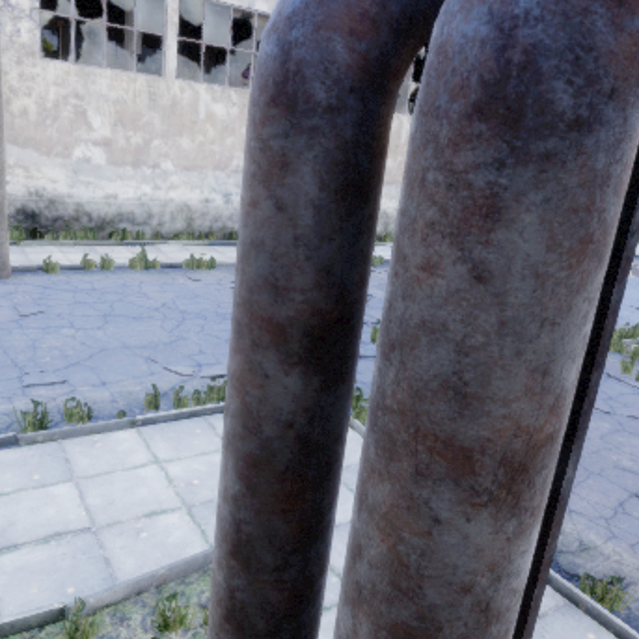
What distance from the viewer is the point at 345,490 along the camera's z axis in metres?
7.60

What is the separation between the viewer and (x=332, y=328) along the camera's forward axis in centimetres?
244

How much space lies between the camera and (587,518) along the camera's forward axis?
25.0 feet

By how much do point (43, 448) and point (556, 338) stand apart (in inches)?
302

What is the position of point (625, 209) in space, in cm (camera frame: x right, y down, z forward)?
(100, -36, 194)

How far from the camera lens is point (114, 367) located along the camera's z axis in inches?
407

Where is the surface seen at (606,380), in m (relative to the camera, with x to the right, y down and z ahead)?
(6.05, 1.28, 12.56)

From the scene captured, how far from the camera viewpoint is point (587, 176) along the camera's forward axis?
1.38 meters

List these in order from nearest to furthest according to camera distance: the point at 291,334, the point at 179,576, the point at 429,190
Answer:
the point at 429,190, the point at 291,334, the point at 179,576

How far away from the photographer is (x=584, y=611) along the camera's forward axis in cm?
604

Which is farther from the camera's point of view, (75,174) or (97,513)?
(75,174)

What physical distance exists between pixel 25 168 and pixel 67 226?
210cm

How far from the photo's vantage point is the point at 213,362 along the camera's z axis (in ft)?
36.4

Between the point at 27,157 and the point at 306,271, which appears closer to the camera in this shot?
the point at 306,271

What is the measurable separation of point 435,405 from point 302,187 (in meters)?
1.04

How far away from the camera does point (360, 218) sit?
2.34 meters

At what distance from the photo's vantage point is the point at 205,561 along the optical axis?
6047 millimetres

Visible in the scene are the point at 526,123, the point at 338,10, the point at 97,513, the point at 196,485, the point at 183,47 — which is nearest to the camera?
the point at 526,123

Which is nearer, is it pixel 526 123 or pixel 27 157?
pixel 526 123

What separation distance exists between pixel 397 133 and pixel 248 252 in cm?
2399

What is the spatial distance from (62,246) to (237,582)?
58.0 ft

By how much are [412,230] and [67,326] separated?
38.2 feet

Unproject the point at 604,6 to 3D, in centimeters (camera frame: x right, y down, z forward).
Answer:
(62, -68, 128)
